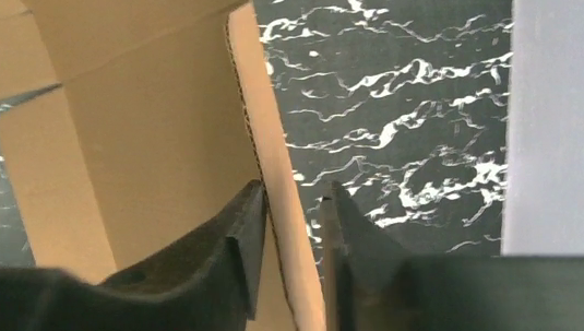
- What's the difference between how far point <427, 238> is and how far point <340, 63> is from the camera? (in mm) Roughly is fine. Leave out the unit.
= 97
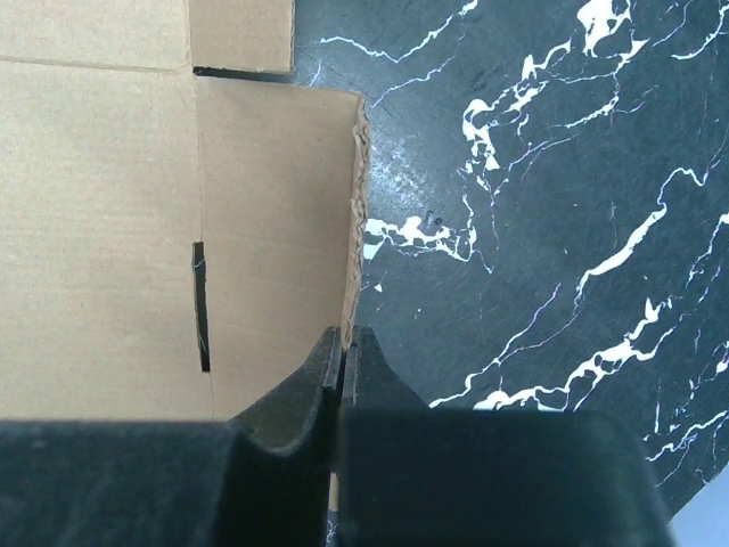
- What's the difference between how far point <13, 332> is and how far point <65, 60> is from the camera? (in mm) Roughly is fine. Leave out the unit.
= 30
